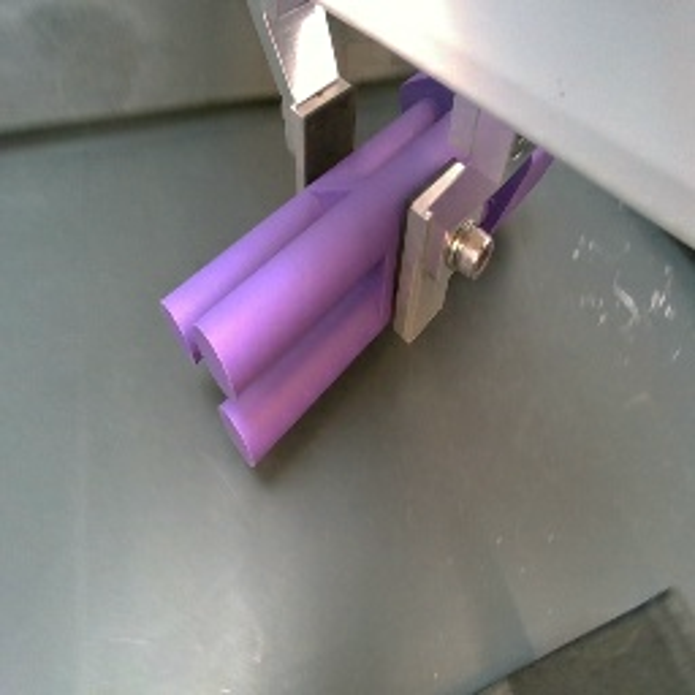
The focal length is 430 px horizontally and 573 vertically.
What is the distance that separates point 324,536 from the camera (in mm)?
124

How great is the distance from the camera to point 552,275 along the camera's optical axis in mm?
179

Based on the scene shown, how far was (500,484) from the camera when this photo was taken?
135 millimetres

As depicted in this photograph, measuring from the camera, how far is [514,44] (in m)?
0.06

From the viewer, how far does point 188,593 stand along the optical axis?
0.376ft

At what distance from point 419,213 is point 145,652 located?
0.359ft

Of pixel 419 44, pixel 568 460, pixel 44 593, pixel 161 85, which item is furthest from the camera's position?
pixel 161 85

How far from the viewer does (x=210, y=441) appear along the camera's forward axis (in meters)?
0.14

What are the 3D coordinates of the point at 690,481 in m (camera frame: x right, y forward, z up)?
(0.116, 0.139, -0.033)

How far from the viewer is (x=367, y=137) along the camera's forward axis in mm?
215

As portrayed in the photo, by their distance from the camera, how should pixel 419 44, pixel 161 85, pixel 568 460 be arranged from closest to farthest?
1. pixel 419 44
2. pixel 568 460
3. pixel 161 85

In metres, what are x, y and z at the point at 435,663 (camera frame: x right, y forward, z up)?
(0.025, 0.111, -0.062)

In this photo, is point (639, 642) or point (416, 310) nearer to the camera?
point (639, 642)

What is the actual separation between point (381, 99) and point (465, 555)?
0.18m

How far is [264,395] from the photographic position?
0.12 metres

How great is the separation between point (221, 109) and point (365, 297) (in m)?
0.13

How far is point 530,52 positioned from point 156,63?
0.618 feet

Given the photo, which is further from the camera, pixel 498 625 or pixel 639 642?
pixel 498 625

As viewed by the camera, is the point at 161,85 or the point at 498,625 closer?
the point at 498,625

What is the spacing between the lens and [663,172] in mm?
55

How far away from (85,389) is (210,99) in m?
0.12

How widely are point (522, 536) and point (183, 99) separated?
20.0 centimetres

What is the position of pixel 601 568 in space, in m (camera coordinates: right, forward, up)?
(0.078, 0.125, -0.049)
